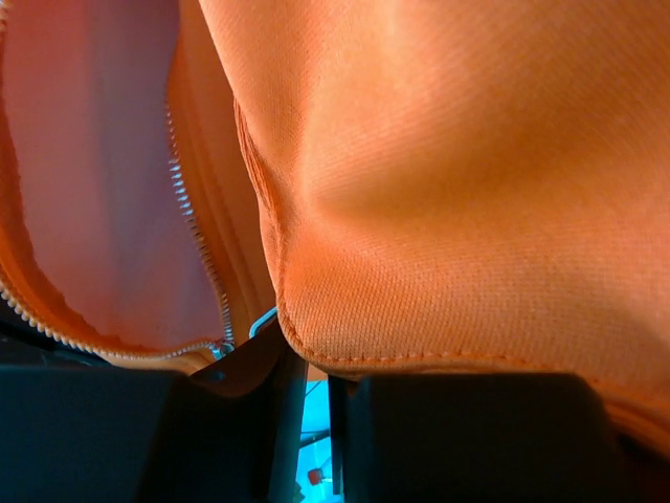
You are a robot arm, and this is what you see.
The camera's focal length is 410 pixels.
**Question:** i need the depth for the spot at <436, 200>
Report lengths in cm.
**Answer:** Close to 8.0 cm.

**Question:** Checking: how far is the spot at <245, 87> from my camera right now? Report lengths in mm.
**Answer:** Approximately 99 mm.

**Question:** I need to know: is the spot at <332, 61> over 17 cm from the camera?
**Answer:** no

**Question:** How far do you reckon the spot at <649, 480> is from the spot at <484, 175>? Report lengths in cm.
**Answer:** About 5.6 cm, straight-line.

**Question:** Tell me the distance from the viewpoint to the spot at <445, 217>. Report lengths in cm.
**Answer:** It's about 8.1 cm away.

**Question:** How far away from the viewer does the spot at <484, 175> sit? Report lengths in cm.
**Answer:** Looks like 7.5 cm.

